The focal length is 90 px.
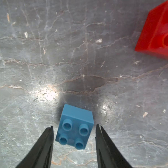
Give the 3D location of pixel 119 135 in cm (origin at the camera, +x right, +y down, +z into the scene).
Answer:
(4.0, 5.7, 11.8)

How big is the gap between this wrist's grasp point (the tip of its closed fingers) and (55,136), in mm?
35

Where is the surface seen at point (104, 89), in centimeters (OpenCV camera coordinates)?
(2.1, 0.5, 10.2)

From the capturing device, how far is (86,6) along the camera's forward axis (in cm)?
8.2

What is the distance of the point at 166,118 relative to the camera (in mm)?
114

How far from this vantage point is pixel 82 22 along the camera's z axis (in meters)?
0.085

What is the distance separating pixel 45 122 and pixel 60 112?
0.024 meters

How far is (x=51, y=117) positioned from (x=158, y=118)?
0.389ft

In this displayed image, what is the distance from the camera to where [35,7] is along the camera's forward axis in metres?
0.079

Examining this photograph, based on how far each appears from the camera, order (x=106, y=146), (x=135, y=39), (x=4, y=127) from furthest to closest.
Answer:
(x=4, y=127) → (x=135, y=39) → (x=106, y=146)

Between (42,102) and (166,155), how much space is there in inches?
6.26

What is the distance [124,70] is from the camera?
0.322ft

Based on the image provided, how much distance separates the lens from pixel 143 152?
0.126m

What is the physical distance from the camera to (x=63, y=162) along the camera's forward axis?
0.419 feet

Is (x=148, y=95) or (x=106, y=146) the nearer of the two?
(x=106, y=146)

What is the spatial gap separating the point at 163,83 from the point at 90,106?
7.5cm

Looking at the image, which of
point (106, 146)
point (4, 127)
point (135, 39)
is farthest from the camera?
point (4, 127)

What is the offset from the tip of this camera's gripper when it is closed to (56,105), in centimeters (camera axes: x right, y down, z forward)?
(-2.1, -2.5, 1.0)

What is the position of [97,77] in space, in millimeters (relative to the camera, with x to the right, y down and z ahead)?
(13, -7, 99)

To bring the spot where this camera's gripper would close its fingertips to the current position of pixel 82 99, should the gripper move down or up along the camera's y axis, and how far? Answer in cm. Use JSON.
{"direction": "up", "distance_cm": 3.3}

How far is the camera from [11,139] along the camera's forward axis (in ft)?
0.381

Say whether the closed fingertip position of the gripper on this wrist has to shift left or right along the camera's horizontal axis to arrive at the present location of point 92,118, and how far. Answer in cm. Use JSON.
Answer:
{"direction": "right", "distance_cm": 1.9}

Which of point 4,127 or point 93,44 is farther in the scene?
point 4,127

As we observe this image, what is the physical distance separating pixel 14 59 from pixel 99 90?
0.311 ft

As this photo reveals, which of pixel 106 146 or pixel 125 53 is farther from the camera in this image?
pixel 125 53

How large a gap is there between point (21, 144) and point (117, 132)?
125 mm

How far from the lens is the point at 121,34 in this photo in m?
0.089
